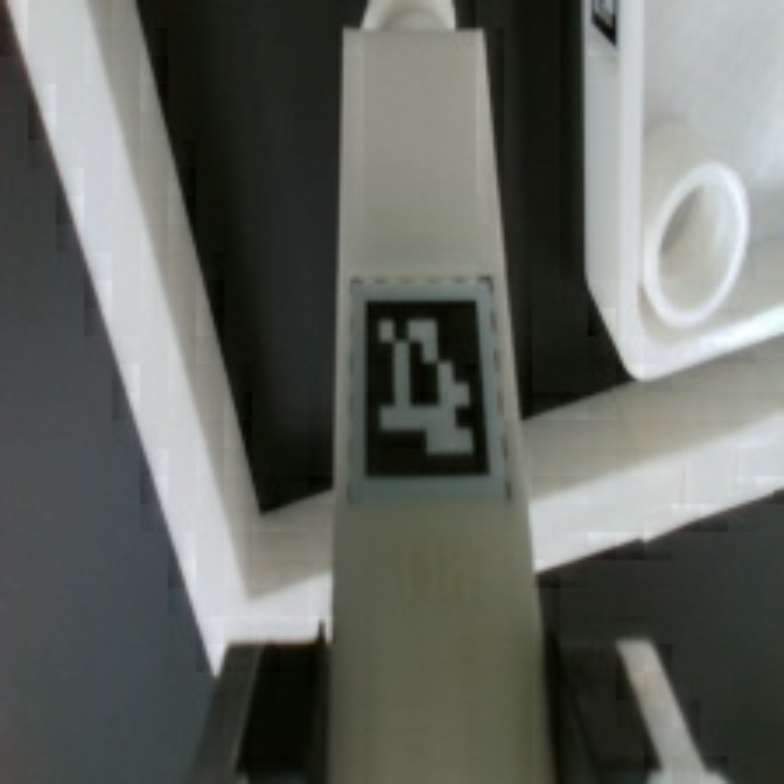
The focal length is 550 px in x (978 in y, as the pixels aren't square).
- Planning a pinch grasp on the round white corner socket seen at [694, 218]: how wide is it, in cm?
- about 3.4 centimeters
